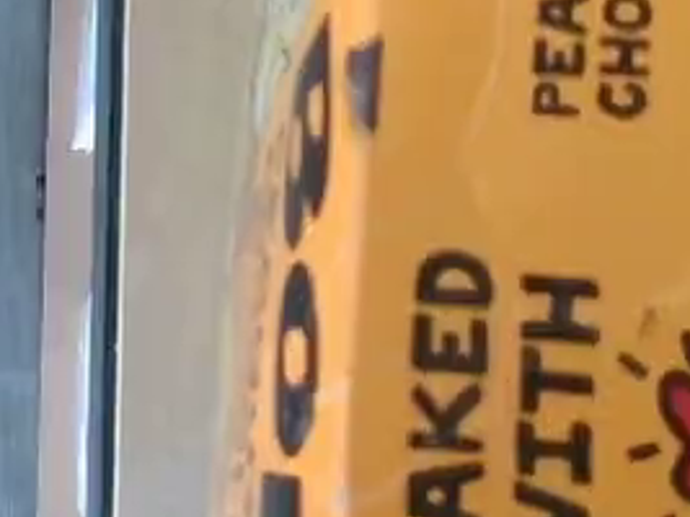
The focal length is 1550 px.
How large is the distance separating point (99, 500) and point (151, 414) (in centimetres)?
2.8

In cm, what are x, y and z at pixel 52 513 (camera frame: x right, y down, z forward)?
(-16.9, 14.8, 90.0)

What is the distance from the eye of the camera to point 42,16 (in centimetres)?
99.6

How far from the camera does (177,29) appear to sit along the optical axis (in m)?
0.277

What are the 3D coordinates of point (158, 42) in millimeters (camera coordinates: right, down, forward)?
(-33, -39, 276)

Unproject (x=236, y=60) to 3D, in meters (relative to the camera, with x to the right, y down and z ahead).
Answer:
(-0.019, -0.036, 0.278)

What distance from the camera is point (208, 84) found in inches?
10.91

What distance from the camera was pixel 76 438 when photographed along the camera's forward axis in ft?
2.918

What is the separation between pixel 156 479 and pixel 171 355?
0.022 metres

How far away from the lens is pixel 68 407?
89.7 centimetres

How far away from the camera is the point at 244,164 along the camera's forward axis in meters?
0.277

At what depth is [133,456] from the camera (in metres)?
0.270

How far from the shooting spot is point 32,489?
968 millimetres

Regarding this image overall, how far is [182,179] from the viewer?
0.275 metres
